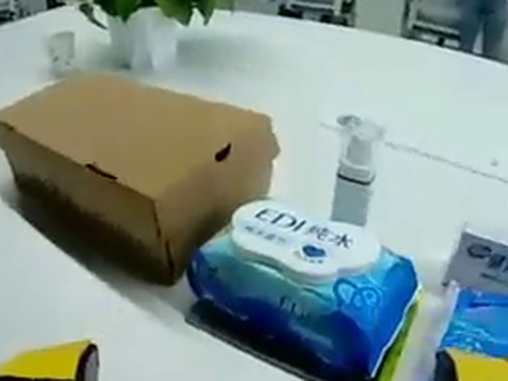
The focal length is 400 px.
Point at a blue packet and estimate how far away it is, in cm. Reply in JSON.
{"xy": [314, 286], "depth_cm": 23.6}
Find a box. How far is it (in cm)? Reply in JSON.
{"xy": [151, 166], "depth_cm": 29.5}
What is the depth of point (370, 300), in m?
0.235
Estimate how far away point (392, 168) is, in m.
0.467
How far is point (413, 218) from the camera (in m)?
0.390
